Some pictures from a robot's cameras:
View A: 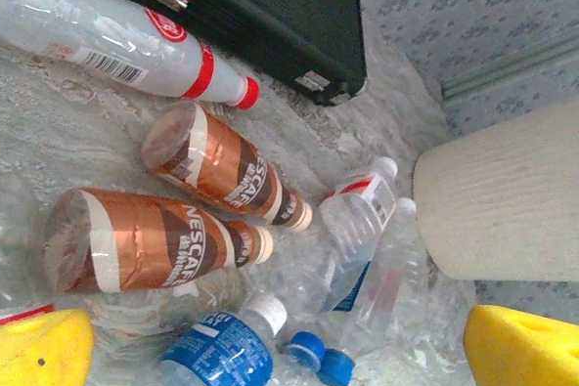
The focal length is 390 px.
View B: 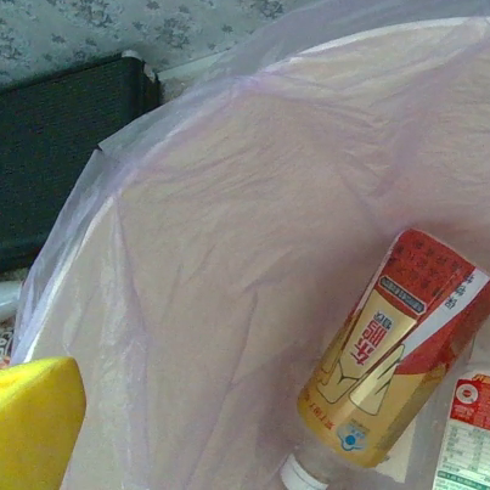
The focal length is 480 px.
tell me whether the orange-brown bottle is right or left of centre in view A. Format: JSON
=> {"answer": "left"}
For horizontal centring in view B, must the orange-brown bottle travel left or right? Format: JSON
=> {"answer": "left"}
